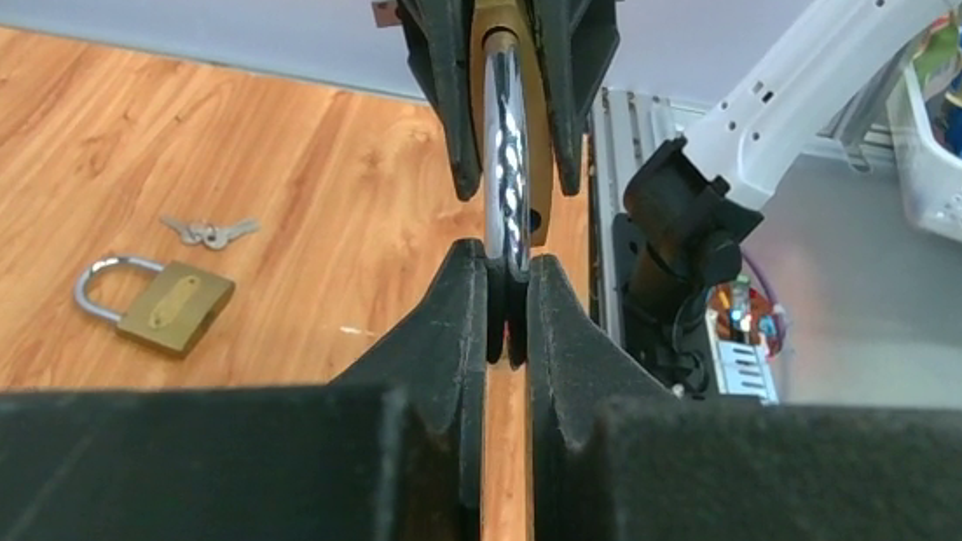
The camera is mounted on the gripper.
The span of the padlock from edge to edge is 57mm.
Measured from the camera, the padlock is 512mm away.
